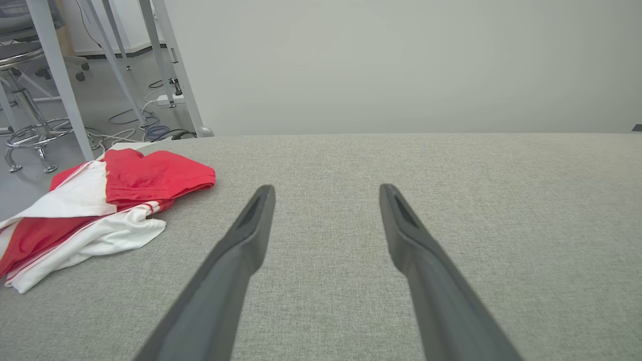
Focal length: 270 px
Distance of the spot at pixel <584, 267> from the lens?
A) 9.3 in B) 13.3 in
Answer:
A)
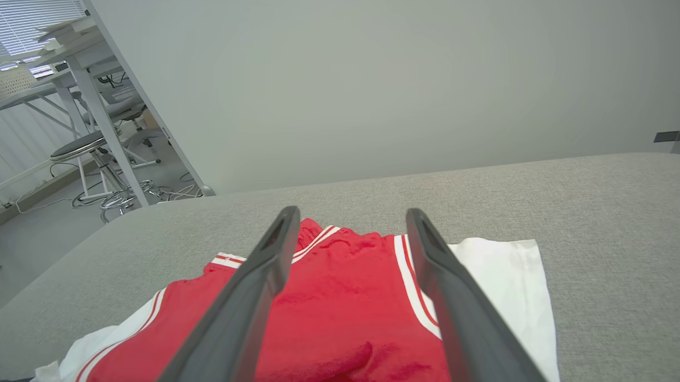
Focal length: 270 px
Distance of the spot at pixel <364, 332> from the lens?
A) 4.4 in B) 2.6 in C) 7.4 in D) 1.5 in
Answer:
C)
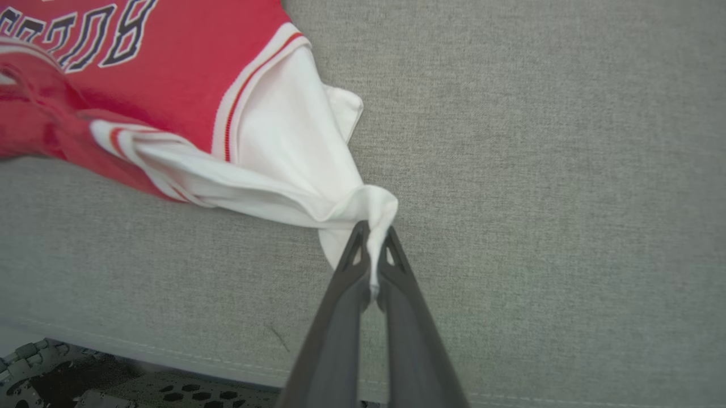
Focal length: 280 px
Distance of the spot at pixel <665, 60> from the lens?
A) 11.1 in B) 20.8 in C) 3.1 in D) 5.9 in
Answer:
D)
